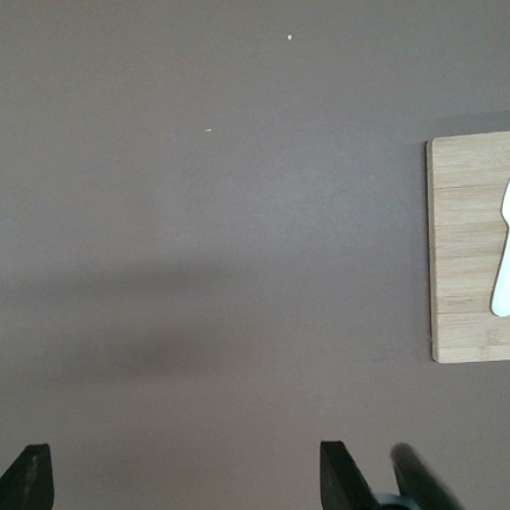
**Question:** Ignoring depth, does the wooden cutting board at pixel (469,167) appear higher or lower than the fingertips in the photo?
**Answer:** higher

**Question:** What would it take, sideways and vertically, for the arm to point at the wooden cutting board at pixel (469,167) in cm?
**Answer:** 27.3 right, 14.3 up

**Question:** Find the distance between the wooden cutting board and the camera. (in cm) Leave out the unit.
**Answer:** 46.1

